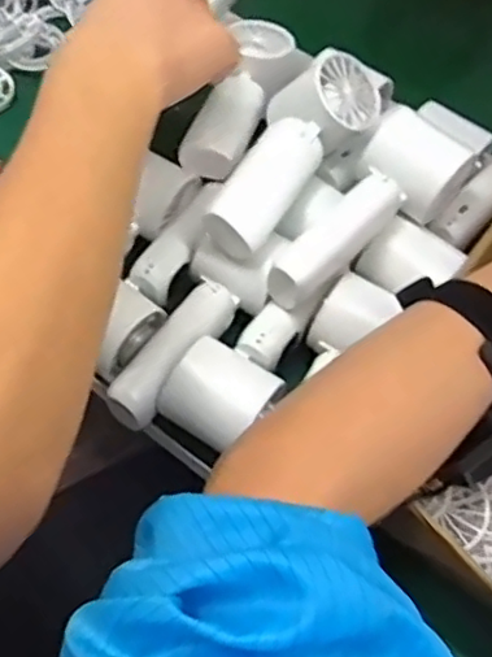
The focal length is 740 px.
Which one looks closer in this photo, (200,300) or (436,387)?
(436,387)

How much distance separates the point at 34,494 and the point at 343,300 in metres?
0.254

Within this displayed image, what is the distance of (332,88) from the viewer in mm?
479

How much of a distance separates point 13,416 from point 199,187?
0.297 meters

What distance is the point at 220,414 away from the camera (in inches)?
16.57

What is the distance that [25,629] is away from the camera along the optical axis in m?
0.636

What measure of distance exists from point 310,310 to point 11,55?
0.342 metres

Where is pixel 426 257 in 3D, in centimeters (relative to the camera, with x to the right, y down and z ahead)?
(11.2, -4.4, 47.6)

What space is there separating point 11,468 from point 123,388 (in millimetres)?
185

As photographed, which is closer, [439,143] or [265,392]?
[265,392]

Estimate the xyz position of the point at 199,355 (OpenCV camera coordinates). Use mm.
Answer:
(-27, 15, 431)

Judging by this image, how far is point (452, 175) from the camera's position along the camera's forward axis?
468 millimetres

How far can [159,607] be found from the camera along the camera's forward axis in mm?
232

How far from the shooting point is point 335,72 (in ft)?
1.573

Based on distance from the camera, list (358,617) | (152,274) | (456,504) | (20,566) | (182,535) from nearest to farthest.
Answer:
(358,617) < (182,535) < (456,504) < (152,274) < (20,566)

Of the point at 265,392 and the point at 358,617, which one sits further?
the point at 265,392

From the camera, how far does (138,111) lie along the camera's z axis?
1.163 feet

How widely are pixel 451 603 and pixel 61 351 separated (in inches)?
10.25

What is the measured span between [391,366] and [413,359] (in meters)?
0.011

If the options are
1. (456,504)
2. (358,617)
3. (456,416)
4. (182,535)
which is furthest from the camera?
(456,504)

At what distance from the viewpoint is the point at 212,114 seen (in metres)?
0.512

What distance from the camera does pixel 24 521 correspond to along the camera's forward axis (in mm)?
249

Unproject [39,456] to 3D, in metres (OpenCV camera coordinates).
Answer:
(-0.071, 0.044, 0.251)
